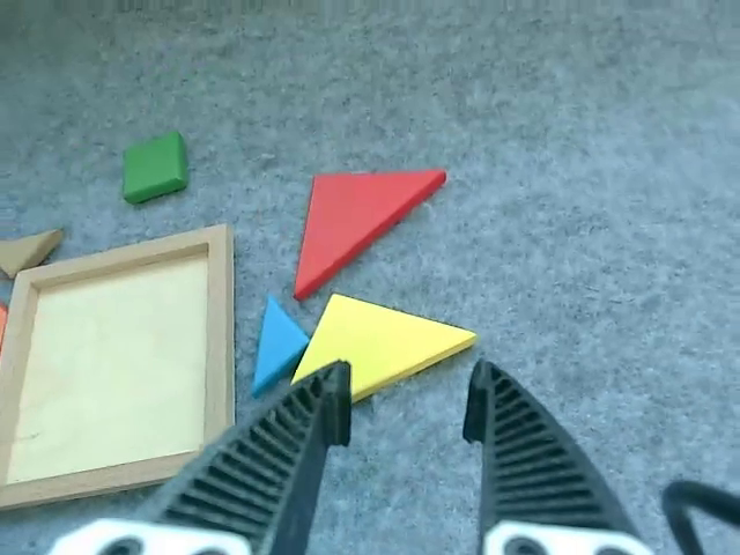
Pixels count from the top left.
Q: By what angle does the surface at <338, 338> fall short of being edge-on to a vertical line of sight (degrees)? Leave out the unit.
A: 87
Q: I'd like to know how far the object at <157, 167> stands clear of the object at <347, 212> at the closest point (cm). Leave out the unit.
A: 7.5
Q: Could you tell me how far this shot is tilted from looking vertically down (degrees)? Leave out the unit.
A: 30
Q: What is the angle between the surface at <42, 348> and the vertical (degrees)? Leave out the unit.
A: 89
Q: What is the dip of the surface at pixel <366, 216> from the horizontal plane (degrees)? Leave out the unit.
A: 2
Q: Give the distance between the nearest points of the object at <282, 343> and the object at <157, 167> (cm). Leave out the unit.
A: 9.6
